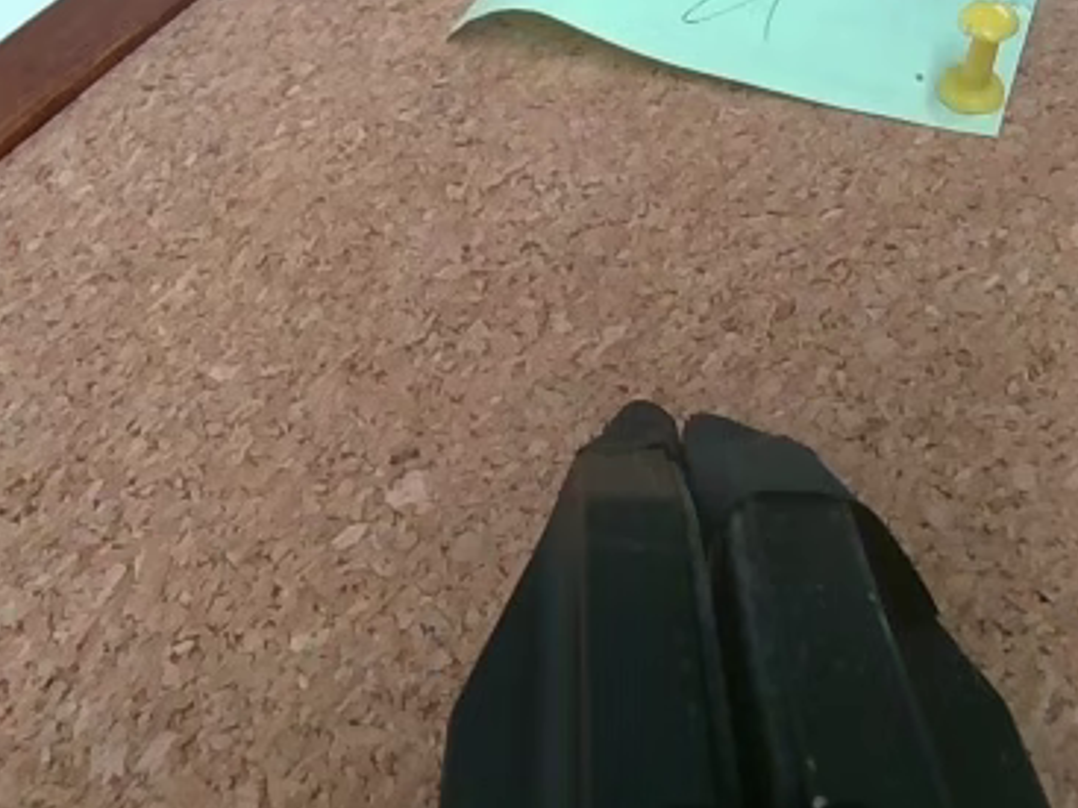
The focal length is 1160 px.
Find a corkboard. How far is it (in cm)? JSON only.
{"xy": [74, 577], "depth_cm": 10.5}
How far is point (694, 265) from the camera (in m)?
0.12
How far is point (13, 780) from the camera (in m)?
0.09
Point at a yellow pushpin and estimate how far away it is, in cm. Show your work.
Pixel: (970, 86)
Endpoints: (966, 111), (989, 2)
Size in pixels = sqrt((989 - 966)^2 + (111 - 2)^2) = 111 px
Physical size ≈ 1.3 cm
Distance = focal length * physical size / size in pixels = 1160 * 1.3 / 111 = 13.6 cm
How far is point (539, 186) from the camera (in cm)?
13.3
